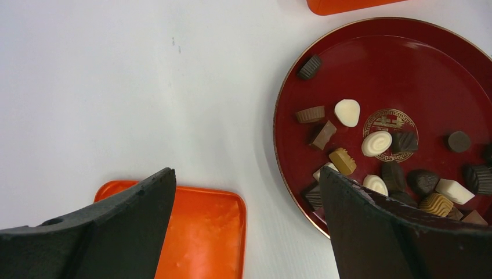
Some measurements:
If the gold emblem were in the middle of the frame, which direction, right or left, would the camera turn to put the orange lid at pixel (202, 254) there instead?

left

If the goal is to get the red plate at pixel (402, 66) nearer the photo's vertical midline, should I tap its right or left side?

right

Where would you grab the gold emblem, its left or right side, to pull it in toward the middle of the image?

left

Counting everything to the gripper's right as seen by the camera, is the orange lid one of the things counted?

no

